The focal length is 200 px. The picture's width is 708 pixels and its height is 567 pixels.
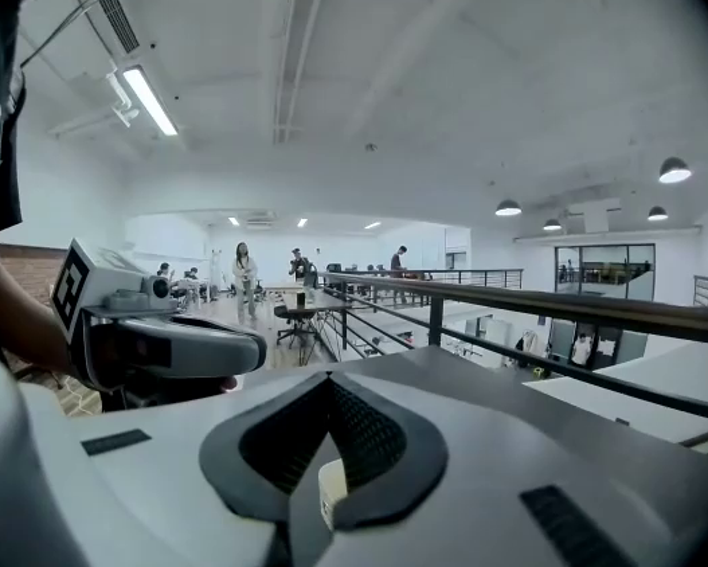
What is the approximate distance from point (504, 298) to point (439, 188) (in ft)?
14.328

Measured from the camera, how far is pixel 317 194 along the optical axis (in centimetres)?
360.0

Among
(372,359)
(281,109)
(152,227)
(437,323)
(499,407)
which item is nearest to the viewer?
(499,407)

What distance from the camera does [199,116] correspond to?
6.646 feet

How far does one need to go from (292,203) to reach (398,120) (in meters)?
2.425

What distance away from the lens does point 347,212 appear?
12.664 ft

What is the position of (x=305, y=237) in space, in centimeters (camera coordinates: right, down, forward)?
(-154.5, -150.2, 632.9)

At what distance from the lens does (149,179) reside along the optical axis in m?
2.475

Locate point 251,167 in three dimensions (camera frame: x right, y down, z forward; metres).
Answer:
(-1.821, -2.133, 3.109)

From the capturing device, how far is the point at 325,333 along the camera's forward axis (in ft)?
10.003

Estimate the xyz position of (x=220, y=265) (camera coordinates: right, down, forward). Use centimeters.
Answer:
(-447.6, -60.3, 600.5)

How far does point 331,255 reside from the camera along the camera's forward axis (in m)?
6.564

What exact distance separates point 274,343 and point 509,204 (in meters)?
4.884

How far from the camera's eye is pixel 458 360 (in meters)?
0.780

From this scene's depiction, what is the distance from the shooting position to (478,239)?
512.1cm

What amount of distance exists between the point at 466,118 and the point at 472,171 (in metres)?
1.838

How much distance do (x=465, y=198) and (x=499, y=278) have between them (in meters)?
2.779

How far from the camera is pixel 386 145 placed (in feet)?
12.145

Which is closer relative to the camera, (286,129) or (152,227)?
(286,129)

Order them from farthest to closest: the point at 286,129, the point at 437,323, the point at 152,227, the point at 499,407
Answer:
1. the point at 152,227
2. the point at 286,129
3. the point at 437,323
4. the point at 499,407

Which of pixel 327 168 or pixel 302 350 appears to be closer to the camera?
pixel 302 350

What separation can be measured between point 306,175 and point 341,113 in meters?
1.257

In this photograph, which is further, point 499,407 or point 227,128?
point 227,128
